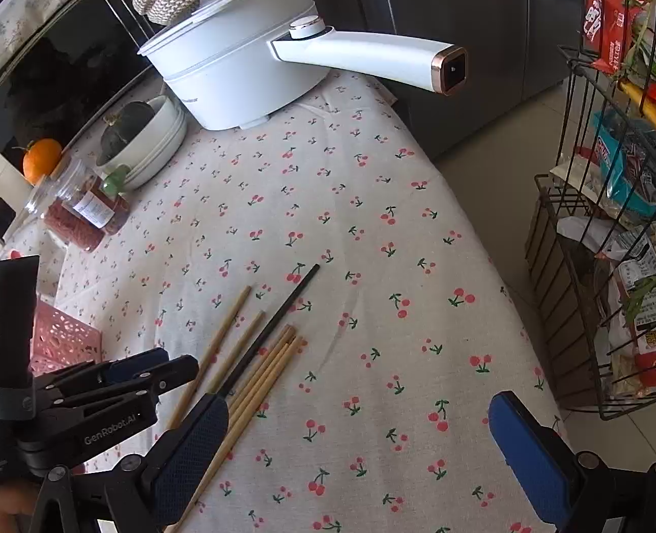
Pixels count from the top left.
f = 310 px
The point at (356,487) and the point at (605,360): which is further from the camera?
=> The point at (605,360)
Camera distance of the point at (388,259)? I need it in inches.
=> 8.9 inches
How far off is the point at (356,487) from the point at (309,260)? I need it in inches.
=> 6.6 inches
I want to know how far the point at (605,360) is from the point at (388,259). I need it in inches.
=> 9.8 inches
distance from camera to the point at (309,260)? I need it in inches.
=> 9.8 inches
distance the point at (496,388) and the point at (317,215)
I need it in inches.
=> 7.7 inches
The point at (317,215): more than 30 inches from the lens or not? (yes/no)
=> No
Which is at less depth: the point at (496,388) or the point at (597,187)?
=> The point at (496,388)
